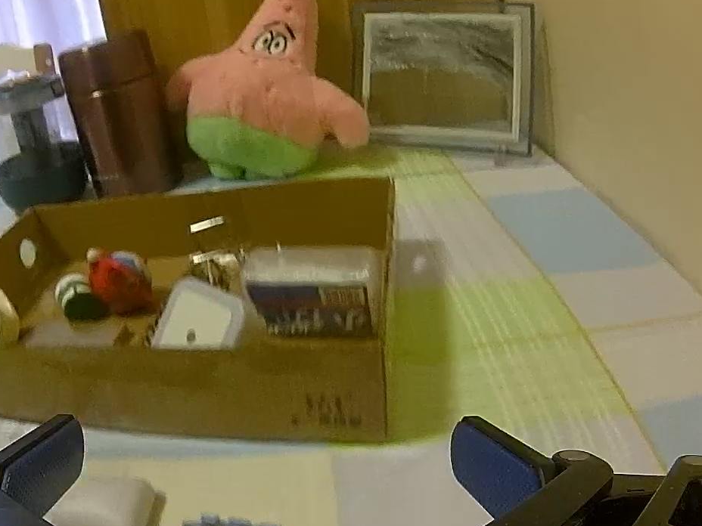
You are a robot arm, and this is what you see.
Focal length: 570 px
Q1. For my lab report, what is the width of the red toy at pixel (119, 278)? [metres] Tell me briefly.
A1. Somewhere near 0.047 meters.

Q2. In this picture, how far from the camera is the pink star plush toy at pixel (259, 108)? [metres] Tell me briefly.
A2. Around 0.558 meters.

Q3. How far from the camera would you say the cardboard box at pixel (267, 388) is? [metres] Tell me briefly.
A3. Looks like 0.277 meters.

